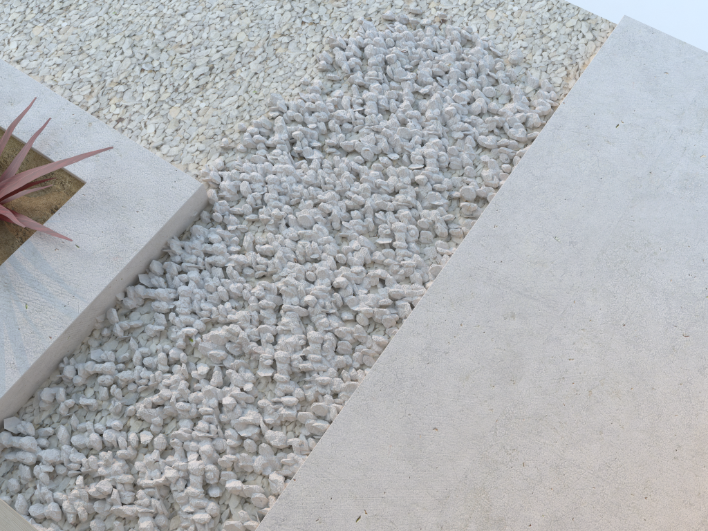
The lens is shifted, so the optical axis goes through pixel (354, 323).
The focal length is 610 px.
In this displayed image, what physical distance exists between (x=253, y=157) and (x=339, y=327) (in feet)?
2.39

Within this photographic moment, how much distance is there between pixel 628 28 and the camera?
2.44 m

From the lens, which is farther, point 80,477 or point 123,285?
point 123,285

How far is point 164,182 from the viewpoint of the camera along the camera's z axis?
2081mm

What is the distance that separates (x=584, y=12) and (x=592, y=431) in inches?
70.6

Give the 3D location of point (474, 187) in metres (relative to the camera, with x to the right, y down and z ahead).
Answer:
(0.43, -0.48, 2.16)

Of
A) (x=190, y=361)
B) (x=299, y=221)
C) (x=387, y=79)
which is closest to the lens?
(x=190, y=361)

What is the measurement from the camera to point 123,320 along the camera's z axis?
201 cm

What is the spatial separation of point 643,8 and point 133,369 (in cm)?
337

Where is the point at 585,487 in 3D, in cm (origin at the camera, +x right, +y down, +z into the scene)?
(67, 47, 175)

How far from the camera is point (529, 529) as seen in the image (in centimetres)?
171

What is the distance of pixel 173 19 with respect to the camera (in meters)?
2.53

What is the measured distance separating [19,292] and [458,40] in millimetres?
1878

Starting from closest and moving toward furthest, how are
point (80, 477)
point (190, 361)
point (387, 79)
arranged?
point (80, 477) → point (190, 361) → point (387, 79)

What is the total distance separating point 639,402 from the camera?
1847 millimetres

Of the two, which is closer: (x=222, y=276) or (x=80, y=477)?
(x=80, y=477)

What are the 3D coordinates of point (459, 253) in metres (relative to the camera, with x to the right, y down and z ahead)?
(0.35, -0.23, 2.04)

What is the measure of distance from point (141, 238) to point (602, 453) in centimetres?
158

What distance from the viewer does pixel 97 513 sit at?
5.82 ft

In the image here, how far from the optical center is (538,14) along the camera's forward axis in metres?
2.54

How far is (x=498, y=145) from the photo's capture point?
7.42 feet

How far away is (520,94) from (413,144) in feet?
1.57

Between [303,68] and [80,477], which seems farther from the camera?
[303,68]
